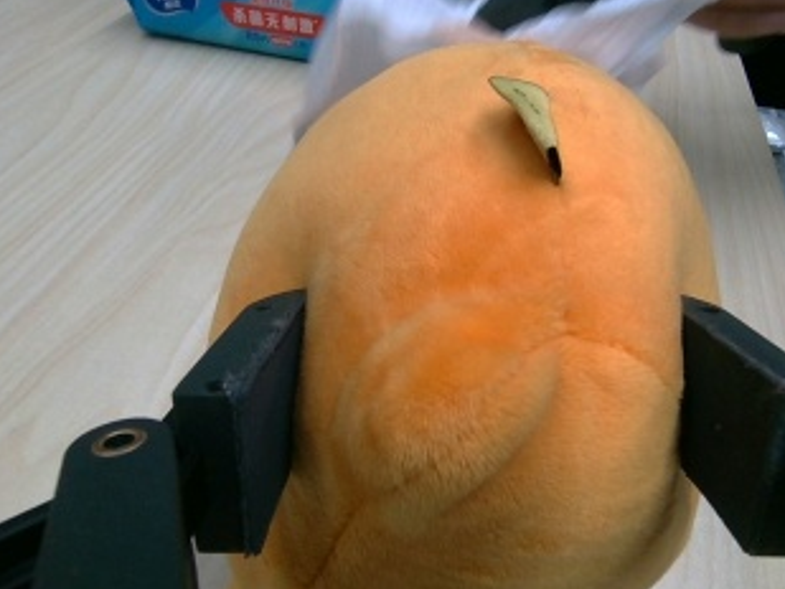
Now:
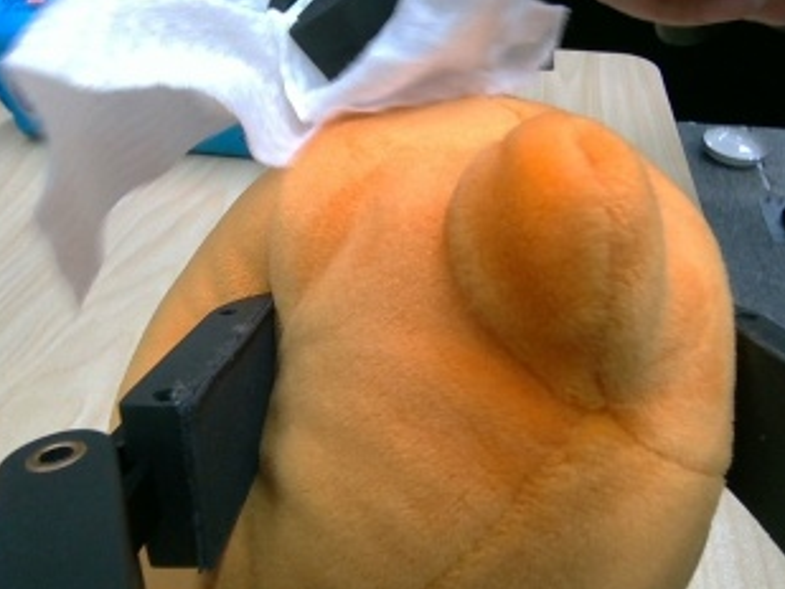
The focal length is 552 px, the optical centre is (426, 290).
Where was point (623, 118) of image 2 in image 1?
[698, 67]
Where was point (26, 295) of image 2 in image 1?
[171, 166]
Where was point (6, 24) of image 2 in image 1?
out of view
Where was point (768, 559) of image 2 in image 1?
out of view
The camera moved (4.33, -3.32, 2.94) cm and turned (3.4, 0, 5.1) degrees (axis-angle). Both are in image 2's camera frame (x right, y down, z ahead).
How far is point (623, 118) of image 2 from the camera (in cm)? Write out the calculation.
Match in image 1: (698, 67)
Lens distortion: small
With the camera's turn undone = (698, 67) rotated by (-3.4, 0, -5.1) degrees = (673, 82)
Shift in x = 673 - 623 = 50 px
Pixels from centre = 673 - 426 = 247 px
Depth = (focal length * move right - pixels from centre * move ahead) / shift = (552 * 4.33 - 247 * 2.94) / 50 = (2390.16 - 726.18) / 50 = 1663.98 / 50 = 33.3 cm
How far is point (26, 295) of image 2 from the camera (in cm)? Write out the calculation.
Match in image 1: (171, 166)
Lens distortion: small
With the camera's turn undone = (171, 166) rotated by (-3.4, 0, -5.1) degrees = (165, 223)
Shift in x = 165 - 26 = 139 px
Pixels from centre = 165 - 426 = -261 px
Depth = (focal length * move right - pixels from centre * move ahead) / shift = (552 * 4.33 - (-261) * 2.94) / 139 = (2390.16 - (-767.34)) / 139 = 3157.5 / 139 = 22.7 cm
